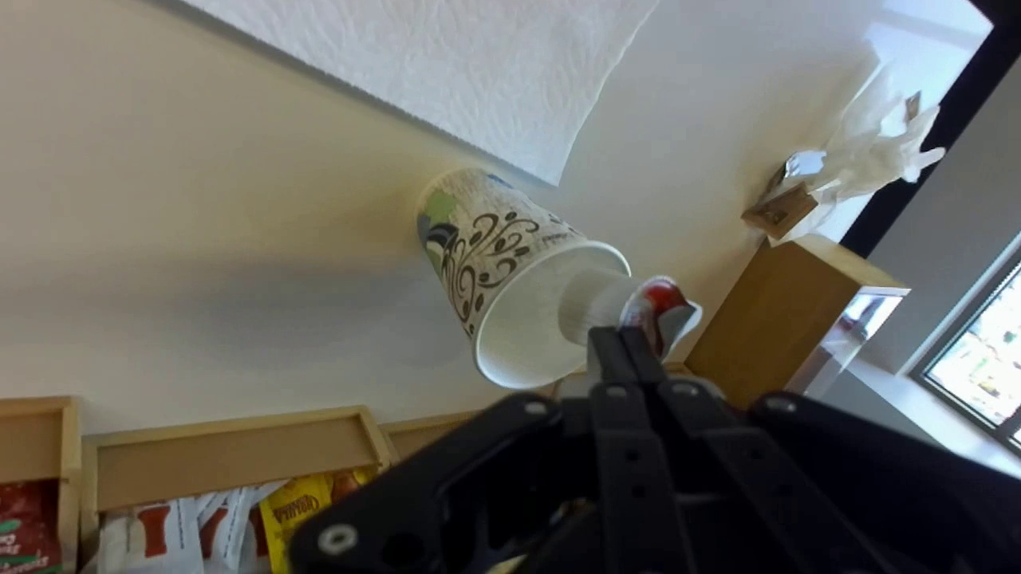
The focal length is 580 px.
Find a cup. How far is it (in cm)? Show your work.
Pixel: (508, 256)
Endpoints: (468, 335), (545, 210)
Apparent size = sqrt((545 - 468)**2 + (335 - 210)**2) = 147 px
True size ~ 7.4 cm
Distance from the camera = focal length * true size / apparent size = 580 * 7.4 / 147 = 29.2 cm
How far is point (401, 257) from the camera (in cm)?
36.2
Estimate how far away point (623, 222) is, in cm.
44.7
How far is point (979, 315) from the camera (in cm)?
259.4
